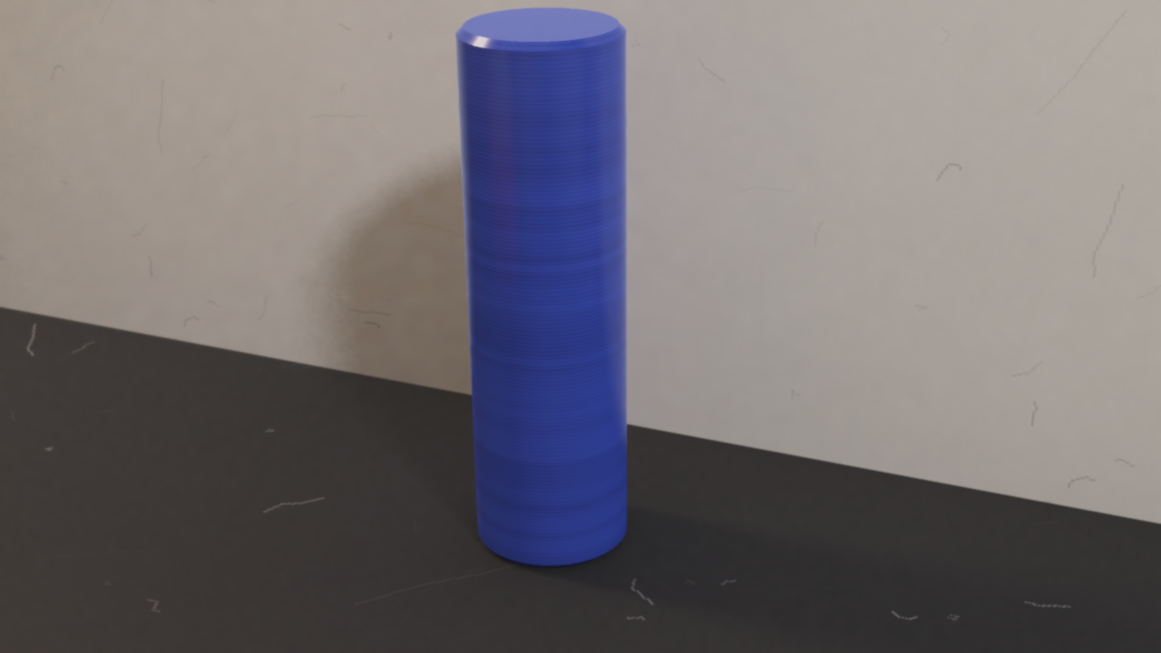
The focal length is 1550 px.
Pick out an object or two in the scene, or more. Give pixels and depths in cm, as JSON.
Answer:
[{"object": "cylinder", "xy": [546, 278], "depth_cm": 23.4}]

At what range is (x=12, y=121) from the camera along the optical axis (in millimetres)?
339

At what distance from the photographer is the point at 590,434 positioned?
247 millimetres

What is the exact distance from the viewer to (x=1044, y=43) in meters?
0.244

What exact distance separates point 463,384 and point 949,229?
0.347 feet

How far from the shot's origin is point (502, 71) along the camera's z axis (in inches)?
8.76

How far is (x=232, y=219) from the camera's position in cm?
32.5

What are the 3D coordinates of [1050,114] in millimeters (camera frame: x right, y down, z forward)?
(76, -34, 248)

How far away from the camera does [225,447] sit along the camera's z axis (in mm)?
297

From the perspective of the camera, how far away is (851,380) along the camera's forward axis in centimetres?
28.0

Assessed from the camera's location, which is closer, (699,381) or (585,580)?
(585,580)

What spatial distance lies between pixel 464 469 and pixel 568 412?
0.050m

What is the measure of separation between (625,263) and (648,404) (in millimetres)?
61

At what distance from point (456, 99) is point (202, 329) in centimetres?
8.8

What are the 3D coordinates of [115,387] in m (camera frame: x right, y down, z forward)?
(-0.097, 0.013, 0.322)

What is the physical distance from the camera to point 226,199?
0.323 metres

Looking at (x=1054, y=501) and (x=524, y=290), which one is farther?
(x=1054, y=501)

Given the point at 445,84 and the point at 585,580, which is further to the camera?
the point at 445,84
